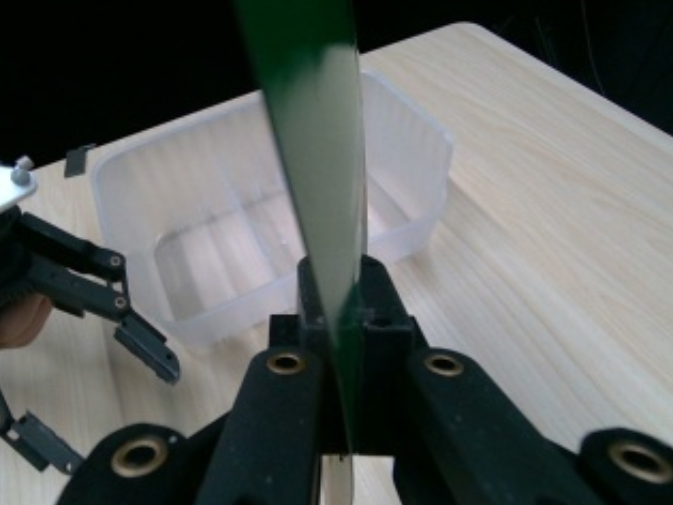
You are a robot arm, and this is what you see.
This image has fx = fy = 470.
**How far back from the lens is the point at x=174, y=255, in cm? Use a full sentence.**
The estimated depth of the point at x=174, y=255 from the camera is 38.6 cm.

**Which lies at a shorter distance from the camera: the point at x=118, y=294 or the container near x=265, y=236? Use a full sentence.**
The nearer to the camera, of the point at x=118, y=294 and the container near x=265, y=236, is the point at x=118, y=294.

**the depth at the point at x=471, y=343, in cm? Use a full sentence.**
The picture puts the point at x=471, y=343 at a depth of 32.7 cm.

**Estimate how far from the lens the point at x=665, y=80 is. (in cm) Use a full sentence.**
The distance between the lens and the point at x=665, y=80 is 122.0 cm.

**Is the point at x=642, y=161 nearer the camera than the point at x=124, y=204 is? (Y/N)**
N

